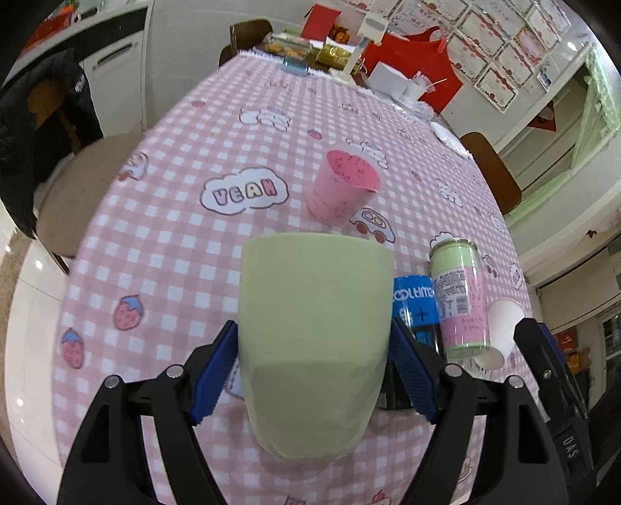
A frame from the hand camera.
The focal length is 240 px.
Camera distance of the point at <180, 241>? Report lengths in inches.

It's 7.4 in away.

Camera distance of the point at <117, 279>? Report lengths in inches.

It's 5.9 in away.

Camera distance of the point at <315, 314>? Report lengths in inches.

It's 3.3 in away.

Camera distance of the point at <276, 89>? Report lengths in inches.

It's 14.4 in away.

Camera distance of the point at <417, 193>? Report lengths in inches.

It's 14.5 in away.

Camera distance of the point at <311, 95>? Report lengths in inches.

It's 15.9 in away.

